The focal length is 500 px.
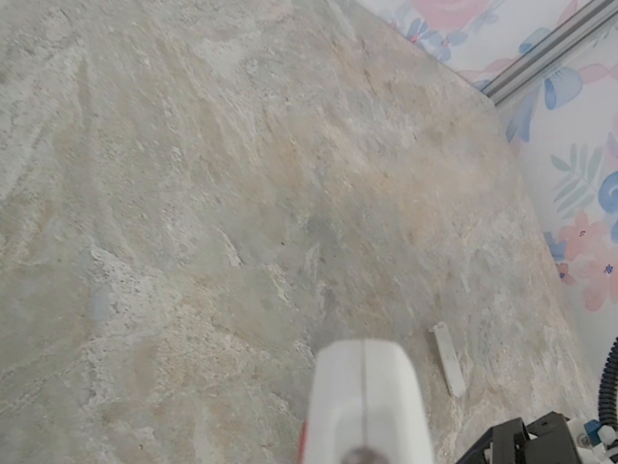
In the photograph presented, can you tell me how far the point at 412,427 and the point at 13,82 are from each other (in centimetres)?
28.0

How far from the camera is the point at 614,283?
0.72m

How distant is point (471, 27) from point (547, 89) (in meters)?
0.18

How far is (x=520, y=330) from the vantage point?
0.55 meters

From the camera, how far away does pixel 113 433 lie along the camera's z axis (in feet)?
0.74

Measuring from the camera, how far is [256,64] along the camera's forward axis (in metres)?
0.43

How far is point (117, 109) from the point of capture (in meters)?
0.32

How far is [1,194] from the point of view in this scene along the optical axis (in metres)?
0.25

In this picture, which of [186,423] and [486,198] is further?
[486,198]

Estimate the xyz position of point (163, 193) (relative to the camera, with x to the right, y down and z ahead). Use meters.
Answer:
(-0.082, -0.018, 0.310)

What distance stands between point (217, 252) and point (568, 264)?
0.66 meters

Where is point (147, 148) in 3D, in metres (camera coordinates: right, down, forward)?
(-0.092, -0.043, 0.318)

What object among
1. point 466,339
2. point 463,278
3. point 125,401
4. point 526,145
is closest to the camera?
point 125,401

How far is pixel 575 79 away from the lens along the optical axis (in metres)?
0.81

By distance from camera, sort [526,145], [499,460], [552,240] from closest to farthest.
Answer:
1. [499,460]
2. [552,240]
3. [526,145]

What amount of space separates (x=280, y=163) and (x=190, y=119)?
2.85 inches

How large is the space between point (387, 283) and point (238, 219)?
144mm

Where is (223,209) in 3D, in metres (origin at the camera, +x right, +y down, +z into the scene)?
(-0.052, -0.011, 0.335)

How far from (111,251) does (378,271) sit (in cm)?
21.7

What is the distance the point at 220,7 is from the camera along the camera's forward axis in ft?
1.42

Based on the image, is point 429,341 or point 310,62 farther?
point 310,62

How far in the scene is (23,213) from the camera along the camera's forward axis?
0.25 meters

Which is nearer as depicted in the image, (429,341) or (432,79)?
(429,341)
